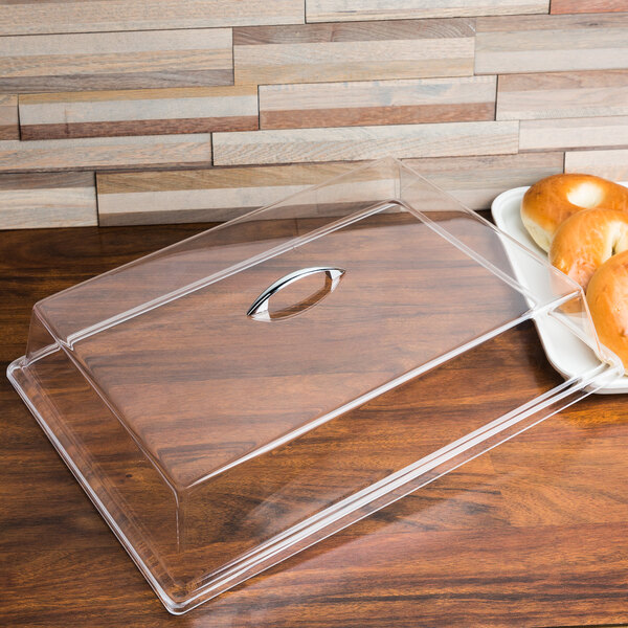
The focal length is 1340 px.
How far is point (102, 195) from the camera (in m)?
1.428
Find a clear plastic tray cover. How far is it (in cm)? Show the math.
Position in the image: (294, 373)
Edge pixels: (60, 452), (566, 281)
Apparent span = √((566 − 60)² + (452 − 281)²) = 534 px
Physical span ≈ 45.4 cm
Distance = focal length × physical span / apparent span = 1340 × 45.4 / 534 = 113.9 cm
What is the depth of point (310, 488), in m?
1.087
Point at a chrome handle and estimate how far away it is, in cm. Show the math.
Position in the image: (286, 282)
Edge pixels: (247, 315), (343, 270)
Apparent span = √((343 − 247)² + (315 − 270)²) = 106 px
Physical span ≈ 9.4 cm
Distance = focal length × physical span / apparent span = 1340 × 9.4 / 106 = 118.8 cm
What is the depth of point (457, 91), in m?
1.397
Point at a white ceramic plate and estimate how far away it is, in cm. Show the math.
Position in the image: (547, 328)
Edge pixels: (499, 196), (600, 393)
Apparent span = √((600 − 499)² + (393 − 196)²) = 221 px
Physical span ≈ 19.8 cm
Distance = focal length × physical span / apparent span = 1340 × 19.8 / 221 = 120.1 cm
